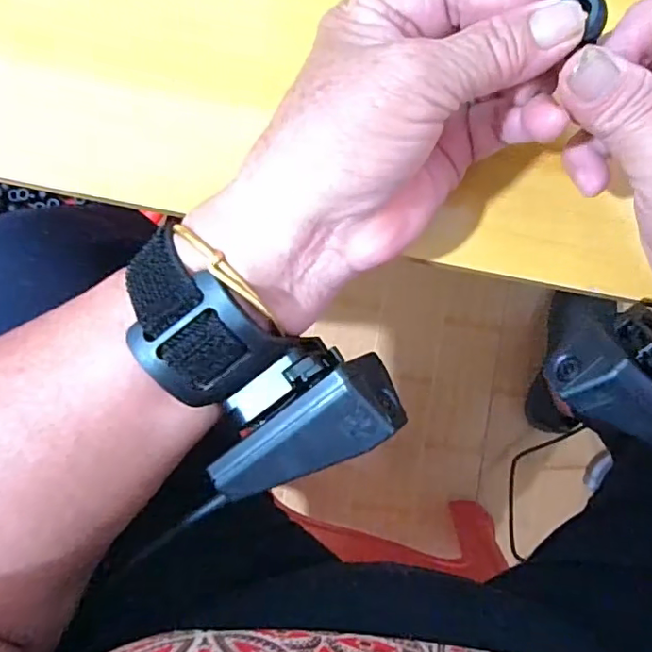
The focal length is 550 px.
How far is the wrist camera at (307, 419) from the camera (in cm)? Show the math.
Opposite edges: (210, 479), (394, 386)
Real size ~ 7.4 cm
Size in pixels = sqrt((394 - 210)**2 + (479 - 386)**2) = 206 px
Distance = focal length * real size / size in pixels = 550 * 7.4 / 206 = 19.8 cm
